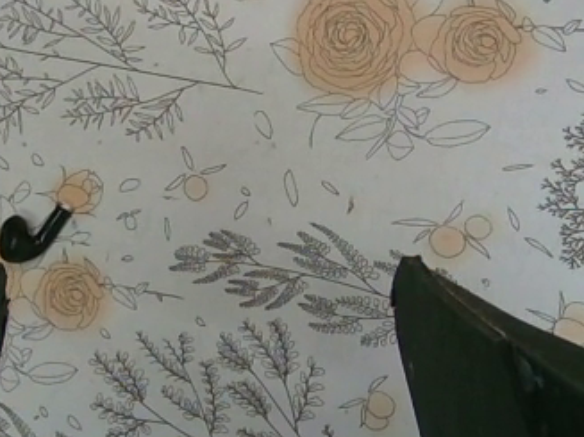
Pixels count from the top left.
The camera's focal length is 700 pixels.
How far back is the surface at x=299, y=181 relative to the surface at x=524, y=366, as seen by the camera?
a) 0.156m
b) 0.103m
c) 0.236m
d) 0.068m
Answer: a)
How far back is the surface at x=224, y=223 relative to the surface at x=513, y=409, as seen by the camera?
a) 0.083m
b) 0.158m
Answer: b)
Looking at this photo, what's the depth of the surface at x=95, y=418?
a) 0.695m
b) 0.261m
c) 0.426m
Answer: b)
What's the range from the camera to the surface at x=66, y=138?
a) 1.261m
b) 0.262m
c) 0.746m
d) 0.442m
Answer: b)
